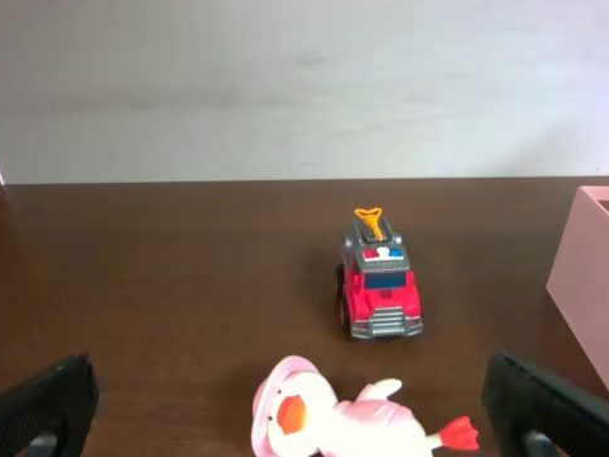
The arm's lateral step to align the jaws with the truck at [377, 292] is 2.6 inches right.
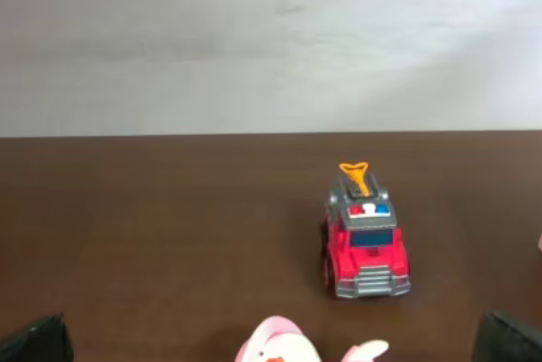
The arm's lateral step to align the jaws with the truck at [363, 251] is 2.6 inches right.
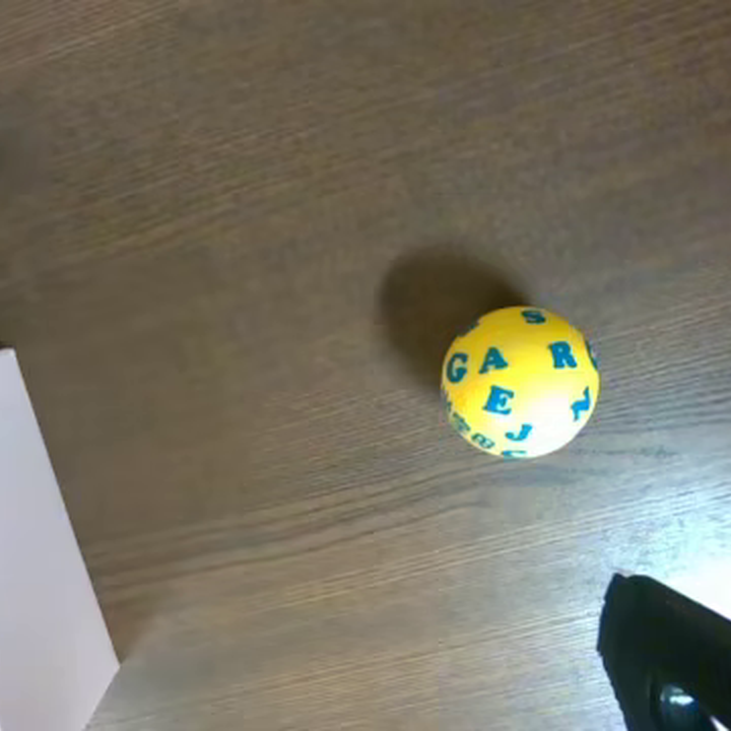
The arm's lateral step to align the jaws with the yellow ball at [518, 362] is 3.4 inches right.
